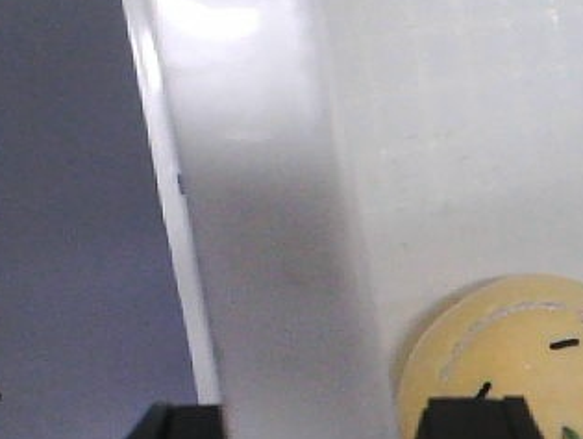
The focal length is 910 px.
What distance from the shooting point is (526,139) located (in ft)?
1.022

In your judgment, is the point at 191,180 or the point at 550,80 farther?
the point at 550,80

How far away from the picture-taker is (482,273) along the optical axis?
1.027ft

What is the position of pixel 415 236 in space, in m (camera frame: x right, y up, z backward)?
(0.042, -0.006, -0.310)

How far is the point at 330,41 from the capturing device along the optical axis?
0.309 metres

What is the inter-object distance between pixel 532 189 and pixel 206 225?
25.0 centimetres

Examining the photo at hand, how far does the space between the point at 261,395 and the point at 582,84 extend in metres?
0.271

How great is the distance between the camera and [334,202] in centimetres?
7.8

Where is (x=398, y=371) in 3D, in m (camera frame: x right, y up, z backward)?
(0.035, -0.050, -0.301)

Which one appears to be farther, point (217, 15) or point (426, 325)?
point (426, 325)

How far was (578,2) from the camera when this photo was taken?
1.052 feet

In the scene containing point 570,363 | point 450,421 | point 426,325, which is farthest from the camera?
point 426,325

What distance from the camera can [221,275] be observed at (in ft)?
0.251

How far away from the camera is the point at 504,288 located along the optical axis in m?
0.288

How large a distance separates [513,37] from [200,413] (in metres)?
0.243

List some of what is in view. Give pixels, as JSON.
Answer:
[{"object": "yellow toy", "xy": [530, 391]}]

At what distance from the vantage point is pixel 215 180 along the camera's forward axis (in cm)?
7.7
